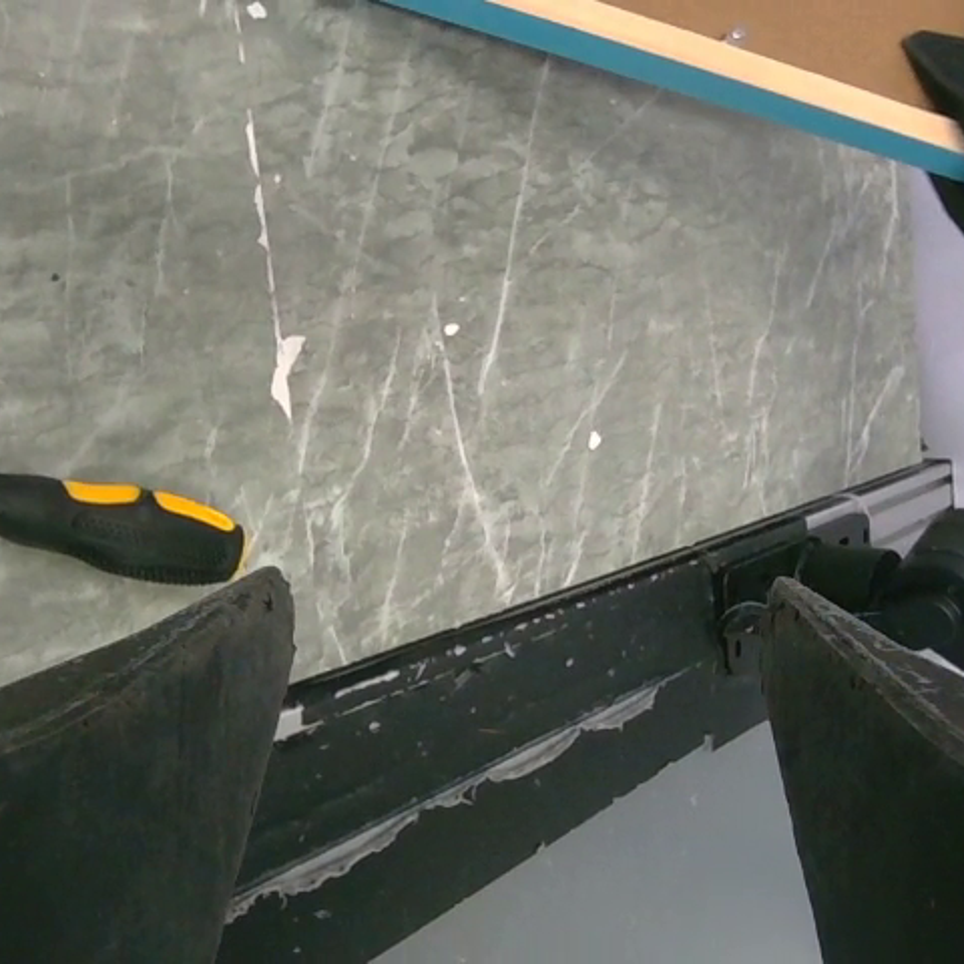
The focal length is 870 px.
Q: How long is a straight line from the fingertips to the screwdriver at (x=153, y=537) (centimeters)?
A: About 17.4 cm.
